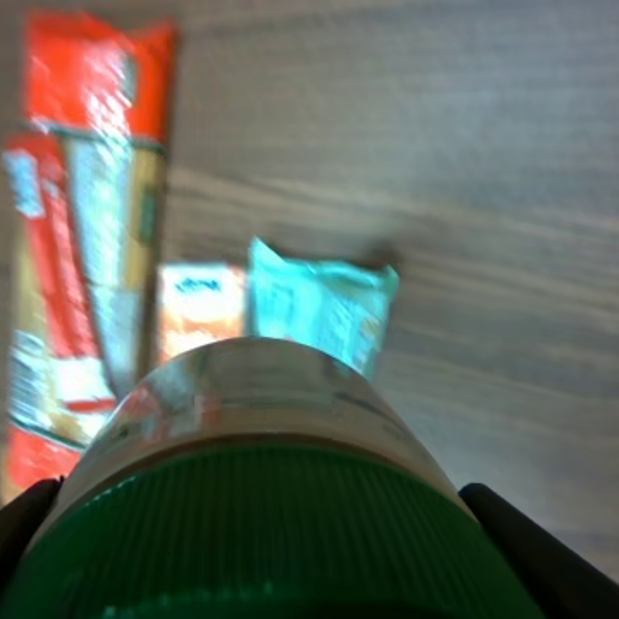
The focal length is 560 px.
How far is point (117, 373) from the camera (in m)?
0.325
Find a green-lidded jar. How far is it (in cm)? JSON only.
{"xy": [260, 504], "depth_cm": 6.2}
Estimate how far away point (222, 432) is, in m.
0.075
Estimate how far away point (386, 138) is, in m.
0.292
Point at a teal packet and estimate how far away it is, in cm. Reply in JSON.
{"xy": [320, 301], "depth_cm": 28.7}
